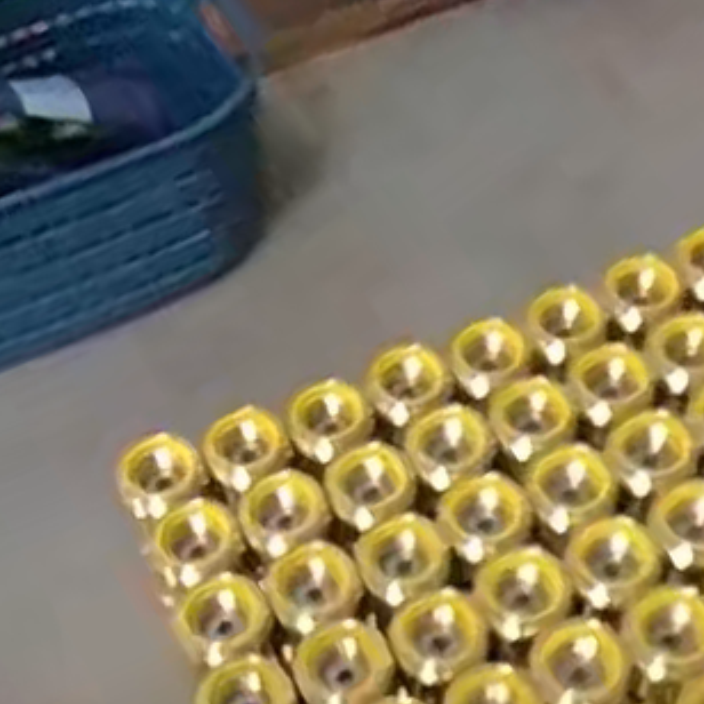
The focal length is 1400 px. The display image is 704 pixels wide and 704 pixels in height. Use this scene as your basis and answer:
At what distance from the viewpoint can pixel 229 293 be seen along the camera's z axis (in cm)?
63.3

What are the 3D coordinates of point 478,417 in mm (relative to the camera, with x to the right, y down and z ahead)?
(45, 23, 500)

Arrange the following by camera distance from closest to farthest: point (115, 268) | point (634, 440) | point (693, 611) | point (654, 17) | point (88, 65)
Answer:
point (693, 611) < point (634, 440) < point (115, 268) < point (88, 65) < point (654, 17)

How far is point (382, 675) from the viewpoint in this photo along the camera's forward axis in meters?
0.445

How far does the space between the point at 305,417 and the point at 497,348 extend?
0.075 m

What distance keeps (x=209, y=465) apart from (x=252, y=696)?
0.284 ft

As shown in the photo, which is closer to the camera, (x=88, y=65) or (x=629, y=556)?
(x=629, y=556)

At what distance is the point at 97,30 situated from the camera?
0.651m

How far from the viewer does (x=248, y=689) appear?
441 millimetres

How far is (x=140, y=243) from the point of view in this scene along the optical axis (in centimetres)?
59.8

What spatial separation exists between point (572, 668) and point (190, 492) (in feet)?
0.475

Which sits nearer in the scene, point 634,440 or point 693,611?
point 693,611

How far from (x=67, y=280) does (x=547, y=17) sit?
0.304 metres

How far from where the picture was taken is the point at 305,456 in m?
0.496

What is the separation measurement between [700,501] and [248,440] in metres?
0.160

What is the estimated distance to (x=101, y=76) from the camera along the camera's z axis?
0.661 meters

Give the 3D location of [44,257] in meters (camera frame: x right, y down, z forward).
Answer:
(-0.127, -0.039, 0.580)

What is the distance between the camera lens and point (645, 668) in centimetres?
44.1

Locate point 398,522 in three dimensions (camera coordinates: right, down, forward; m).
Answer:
(0.016, 0.058, 0.475)

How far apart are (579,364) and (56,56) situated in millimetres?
303

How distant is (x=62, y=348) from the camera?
61.6 centimetres

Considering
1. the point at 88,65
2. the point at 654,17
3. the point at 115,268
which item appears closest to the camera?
the point at 115,268

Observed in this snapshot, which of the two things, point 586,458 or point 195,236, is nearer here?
point 586,458
